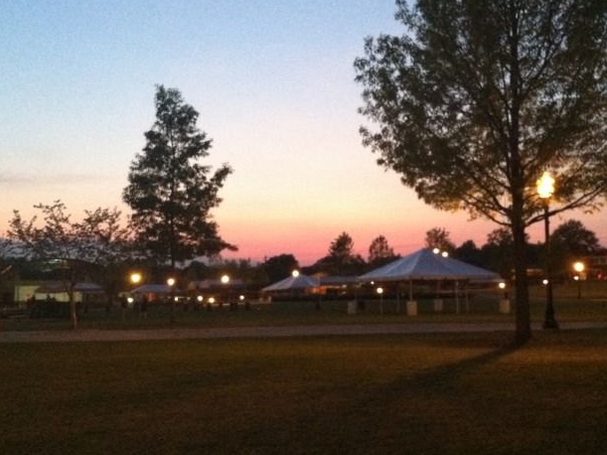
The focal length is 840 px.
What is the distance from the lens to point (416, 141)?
21313mm

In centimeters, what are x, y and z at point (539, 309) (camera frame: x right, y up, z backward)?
(1316, -456, -4673)

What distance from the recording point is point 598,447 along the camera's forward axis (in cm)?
859

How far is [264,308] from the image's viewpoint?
198ft

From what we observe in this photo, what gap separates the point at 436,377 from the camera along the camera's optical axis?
14808 mm

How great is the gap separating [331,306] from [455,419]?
49150mm

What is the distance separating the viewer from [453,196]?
21.9 metres

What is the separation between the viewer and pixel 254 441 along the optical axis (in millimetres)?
9368

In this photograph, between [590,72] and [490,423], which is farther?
[590,72]

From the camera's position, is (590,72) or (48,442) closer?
(48,442)

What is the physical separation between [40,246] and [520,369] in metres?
26.9

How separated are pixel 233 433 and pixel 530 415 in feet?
12.1

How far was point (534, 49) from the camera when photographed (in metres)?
20.7

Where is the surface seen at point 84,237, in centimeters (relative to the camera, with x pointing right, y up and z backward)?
(-989, -47, -3802)

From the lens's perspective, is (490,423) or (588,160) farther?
(588,160)

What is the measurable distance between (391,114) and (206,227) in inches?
871

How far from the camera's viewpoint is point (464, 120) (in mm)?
21127

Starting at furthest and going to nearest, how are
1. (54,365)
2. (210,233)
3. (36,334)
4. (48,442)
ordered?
1. (210,233)
2. (36,334)
3. (54,365)
4. (48,442)

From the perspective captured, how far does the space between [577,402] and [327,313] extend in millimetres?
37469

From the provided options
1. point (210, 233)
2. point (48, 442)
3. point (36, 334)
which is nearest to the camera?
point (48, 442)

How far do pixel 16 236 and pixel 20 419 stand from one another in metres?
28.4

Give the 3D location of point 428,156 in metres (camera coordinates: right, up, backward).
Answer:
(3.17, 1.80, -21.22)

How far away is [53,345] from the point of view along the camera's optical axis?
24798 millimetres
